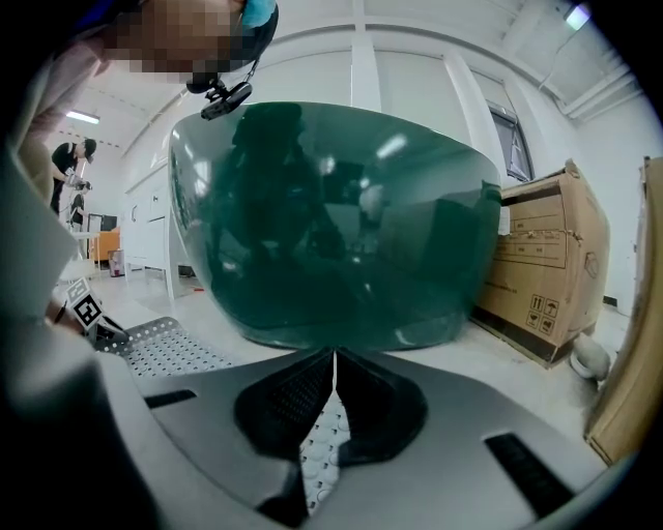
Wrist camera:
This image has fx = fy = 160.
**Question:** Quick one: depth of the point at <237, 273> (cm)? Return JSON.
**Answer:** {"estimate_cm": 30.9}

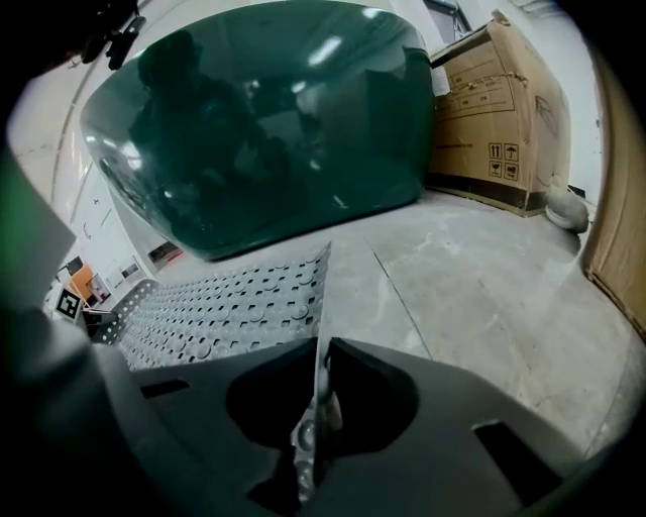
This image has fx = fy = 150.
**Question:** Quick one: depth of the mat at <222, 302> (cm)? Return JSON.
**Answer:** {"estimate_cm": 20.5}

